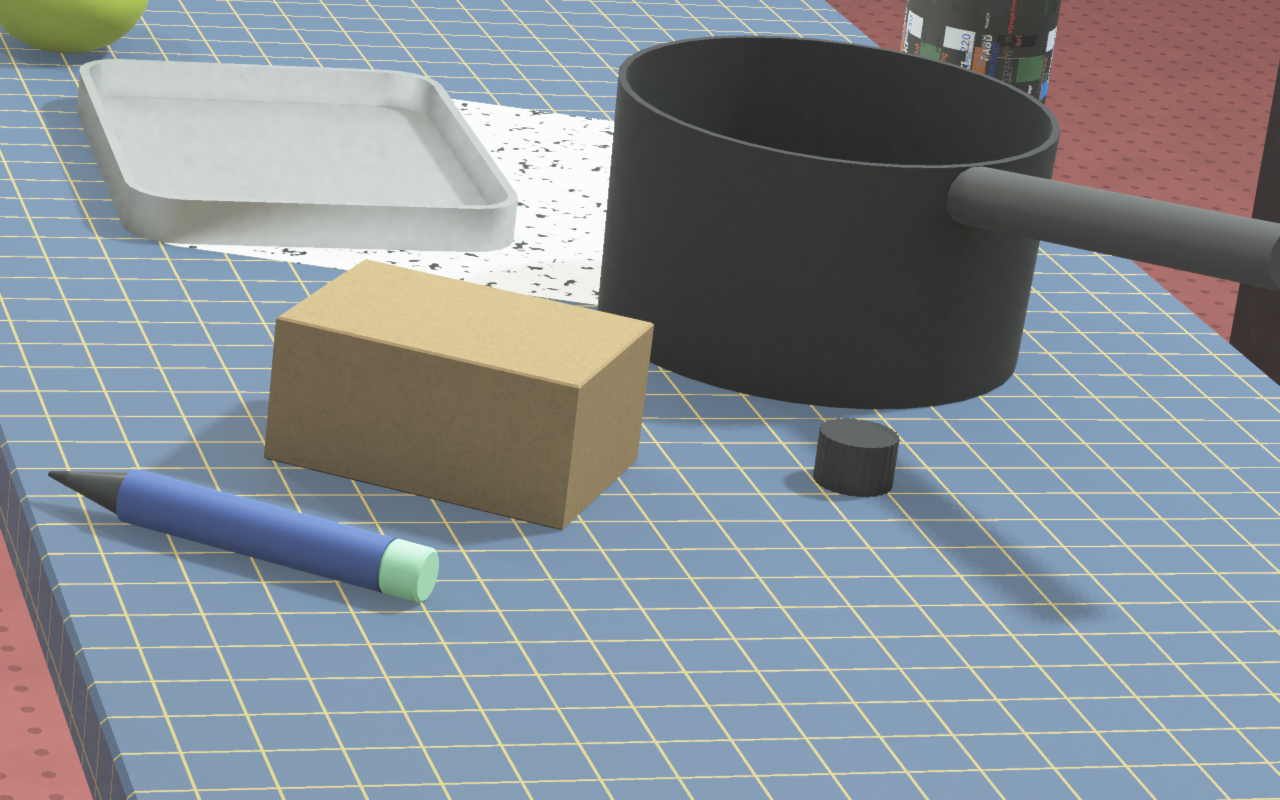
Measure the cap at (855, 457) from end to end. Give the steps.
True span ≈ 2.8 cm
Edges: (816, 451), (895, 463)
Span in the image = √((895 - 816)² + (463 - 451)²) = 80 px
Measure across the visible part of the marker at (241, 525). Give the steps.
True span ≈ 1.8 cm
Edges: (235, 552), (249, 499)
Span in the image = √((249 - 235)² + (552 - 499)²) = 55 px
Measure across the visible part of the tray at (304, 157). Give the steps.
True span ≈ 16.7 cm
Edges: (92, 149), (497, 165)
Span in the image = √((497 - 92)² + (165 - 149)²) = 405 px
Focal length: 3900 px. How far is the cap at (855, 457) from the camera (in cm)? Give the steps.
Distance = focal length × true span / span in the image = 3900 × 2.8 / 80 = 136.5 cm
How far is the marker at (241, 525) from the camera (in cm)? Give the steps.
Distance = focal length × true span / span in the image = 3900 × 1.8 / 55 = 127.6 cm
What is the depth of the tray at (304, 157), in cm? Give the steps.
Distance = focal length × true span / span in the image = 3900 × 16.7 / 405 = 160.8 cm
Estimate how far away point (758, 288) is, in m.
1.43
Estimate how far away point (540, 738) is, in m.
1.15
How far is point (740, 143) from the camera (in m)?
1.42
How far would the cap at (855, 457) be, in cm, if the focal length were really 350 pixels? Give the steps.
Distance = focal length × true span / span in the image = 350 × 2.8 / 80 = 12.2 cm
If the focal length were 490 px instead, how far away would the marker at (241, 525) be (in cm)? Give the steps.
Distance = focal length × true span / span in the image = 490 × 1.8 / 55 = 16.0 cm
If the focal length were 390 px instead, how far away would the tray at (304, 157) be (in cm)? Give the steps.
Distance = focal length × true span / span in the image = 390 × 16.7 / 405 = 16.1 cm
